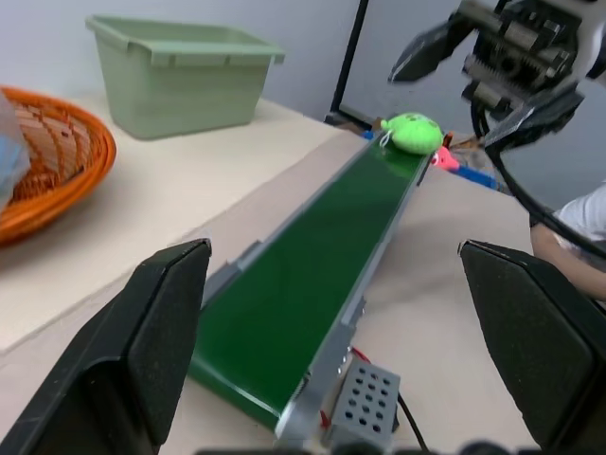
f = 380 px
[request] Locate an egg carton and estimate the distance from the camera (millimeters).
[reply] not in frame
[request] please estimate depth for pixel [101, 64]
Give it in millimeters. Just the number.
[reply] 530
